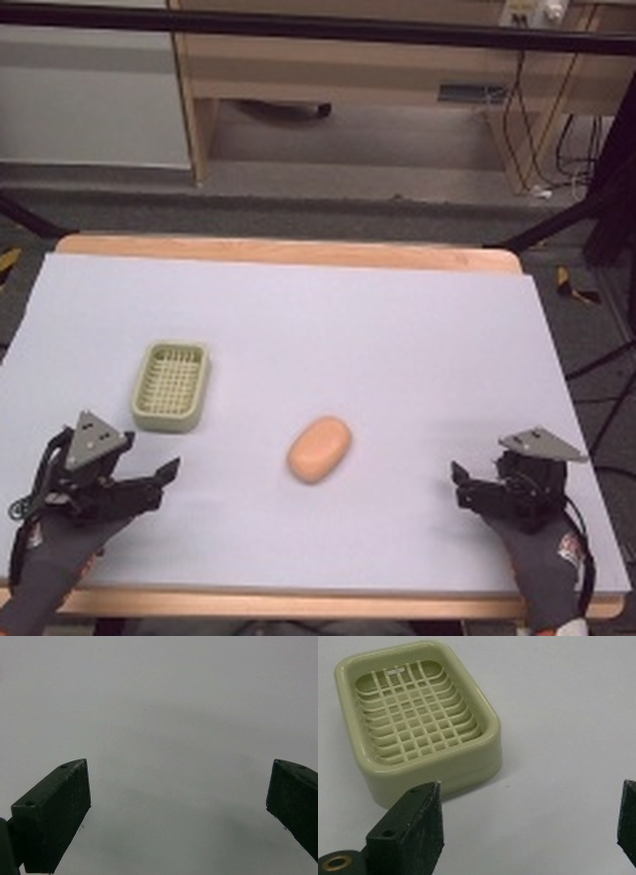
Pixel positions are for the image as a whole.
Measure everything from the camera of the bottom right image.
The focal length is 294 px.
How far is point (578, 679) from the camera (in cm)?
25.6
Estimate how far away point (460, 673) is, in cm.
20.4
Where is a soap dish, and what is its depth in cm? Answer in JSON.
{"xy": [415, 717], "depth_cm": 19.7}
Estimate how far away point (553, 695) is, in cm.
24.2
